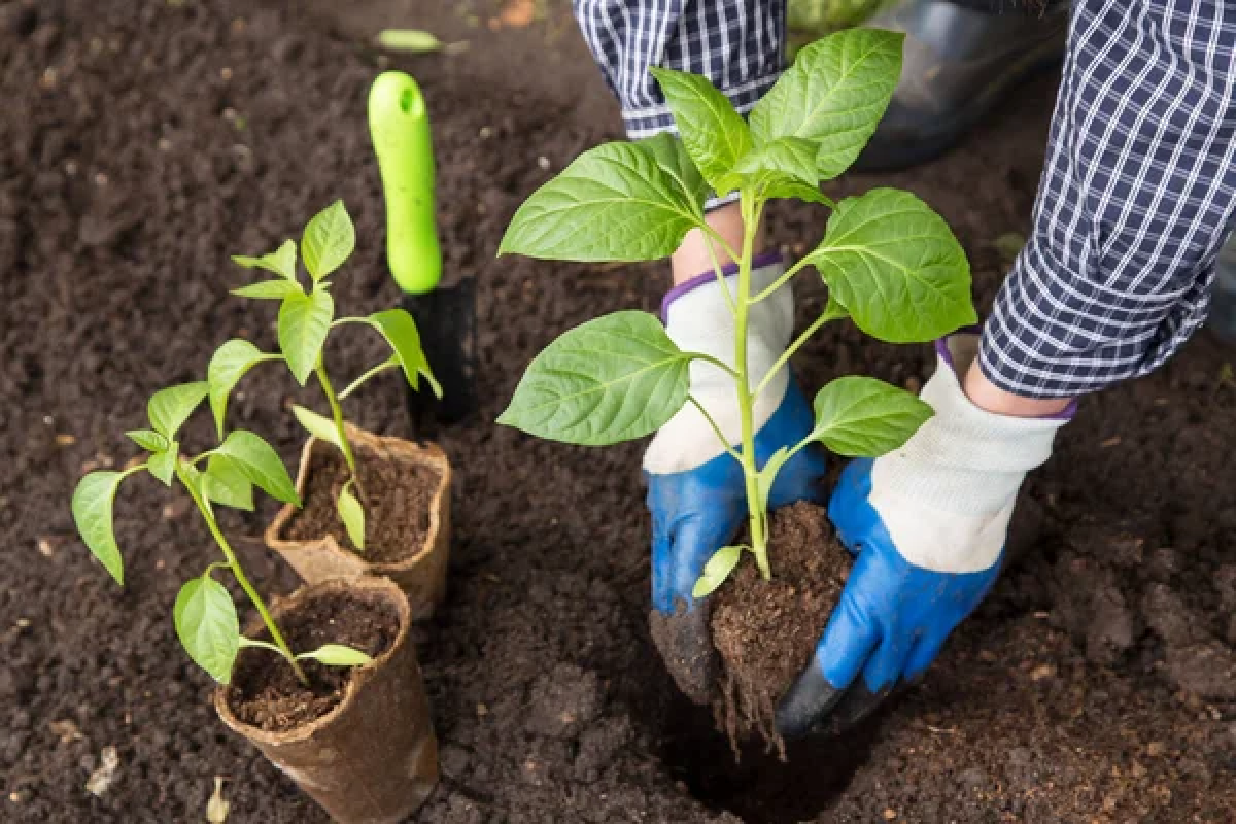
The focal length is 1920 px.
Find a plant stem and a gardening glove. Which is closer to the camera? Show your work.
Plant stem: pixel (746, 390), depth ≈ 88.1 cm
Gardening glove: pixel (709, 470), depth ≈ 100.7 cm
Comparison: 88.1 < 100.7
Answer: plant stem
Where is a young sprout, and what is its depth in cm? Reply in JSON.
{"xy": [668, 202], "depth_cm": 84.3}
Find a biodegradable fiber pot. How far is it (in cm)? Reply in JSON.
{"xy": [351, 563], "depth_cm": 98.8}
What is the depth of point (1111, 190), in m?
0.864
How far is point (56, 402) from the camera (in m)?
1.186
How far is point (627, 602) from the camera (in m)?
1.082
